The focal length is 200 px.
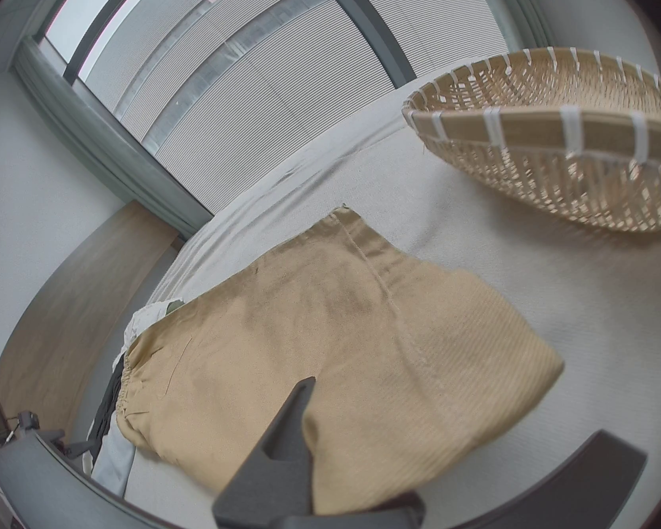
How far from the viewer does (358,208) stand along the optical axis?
23.0 centimetres

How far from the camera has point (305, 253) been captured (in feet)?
0.695

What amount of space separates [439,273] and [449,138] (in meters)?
0.079

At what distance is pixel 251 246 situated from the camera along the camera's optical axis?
35.2 cm

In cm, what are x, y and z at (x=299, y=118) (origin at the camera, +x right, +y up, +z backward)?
(-15.1, 75.8, -93.0)

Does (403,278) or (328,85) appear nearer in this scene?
(403,278)

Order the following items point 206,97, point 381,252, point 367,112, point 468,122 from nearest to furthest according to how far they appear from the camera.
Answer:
1. point 468,122
2. point 381,252
3. point 367,112
4. point 206,97

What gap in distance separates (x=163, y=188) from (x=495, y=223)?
1420 mm

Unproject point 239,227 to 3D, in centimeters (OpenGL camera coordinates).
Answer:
(-22.6, 9.5, -48.3)

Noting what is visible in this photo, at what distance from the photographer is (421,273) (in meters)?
0.125

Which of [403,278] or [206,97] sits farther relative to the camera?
[206,97]

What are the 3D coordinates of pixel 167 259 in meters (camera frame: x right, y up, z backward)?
(-1.025, 0.038, -1.066)

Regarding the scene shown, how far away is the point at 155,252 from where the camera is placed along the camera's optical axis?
3.150ft

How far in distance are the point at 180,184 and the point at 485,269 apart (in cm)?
145.8

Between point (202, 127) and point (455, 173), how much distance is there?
1.271m

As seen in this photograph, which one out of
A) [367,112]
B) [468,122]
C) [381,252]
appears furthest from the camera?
[367,112]

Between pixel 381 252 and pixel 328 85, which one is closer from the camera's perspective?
pixel 381 252

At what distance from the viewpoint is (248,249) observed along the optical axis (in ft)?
1.145

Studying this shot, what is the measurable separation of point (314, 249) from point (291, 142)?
3.401 feet

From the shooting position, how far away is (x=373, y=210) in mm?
210

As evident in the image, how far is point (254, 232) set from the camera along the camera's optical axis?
38.6 centimetres

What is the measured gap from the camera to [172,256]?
3.648 feet

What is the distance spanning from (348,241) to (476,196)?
114 millimetres
